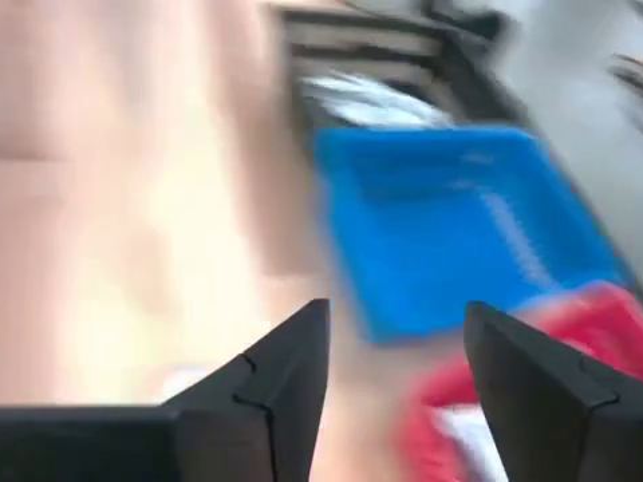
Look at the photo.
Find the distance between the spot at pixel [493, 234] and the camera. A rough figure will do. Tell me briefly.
Roughly 30 cm.

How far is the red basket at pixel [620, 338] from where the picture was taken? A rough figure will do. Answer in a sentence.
Its depth is about 23 cm.

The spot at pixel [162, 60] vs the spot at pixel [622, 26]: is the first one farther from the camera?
No

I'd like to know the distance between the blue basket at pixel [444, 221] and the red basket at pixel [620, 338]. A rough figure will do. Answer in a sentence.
My estimate is 13 cm.

